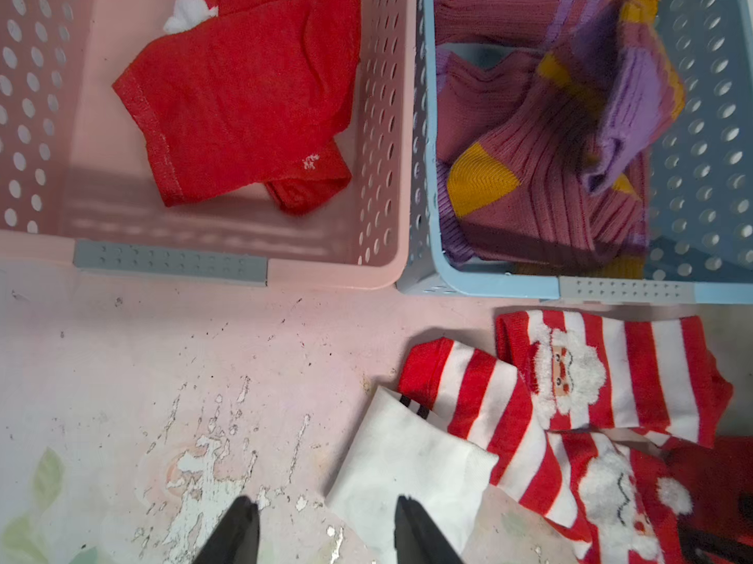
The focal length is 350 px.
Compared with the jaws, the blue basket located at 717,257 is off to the right.
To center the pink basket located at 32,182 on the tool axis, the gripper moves 0.168 m left and 0.055 m up.
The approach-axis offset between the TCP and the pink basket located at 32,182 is 0.144 m.
